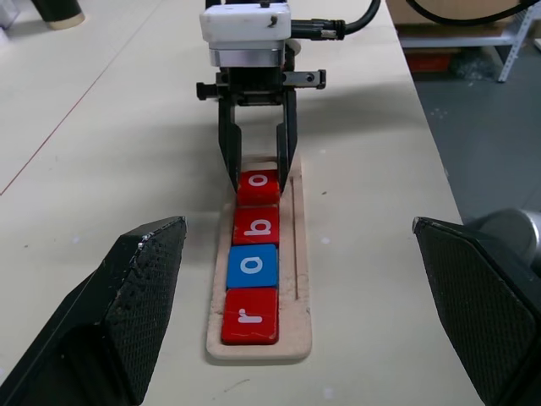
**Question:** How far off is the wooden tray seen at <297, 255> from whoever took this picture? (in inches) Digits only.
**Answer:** 8.8

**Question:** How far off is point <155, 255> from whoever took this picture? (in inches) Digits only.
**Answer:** 3.0

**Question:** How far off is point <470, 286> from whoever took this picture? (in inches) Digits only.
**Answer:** 2.9

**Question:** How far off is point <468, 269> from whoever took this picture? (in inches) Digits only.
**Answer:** 2.9

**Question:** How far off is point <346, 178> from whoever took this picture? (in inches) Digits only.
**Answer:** 10.7

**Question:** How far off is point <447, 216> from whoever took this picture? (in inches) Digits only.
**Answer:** 9.5

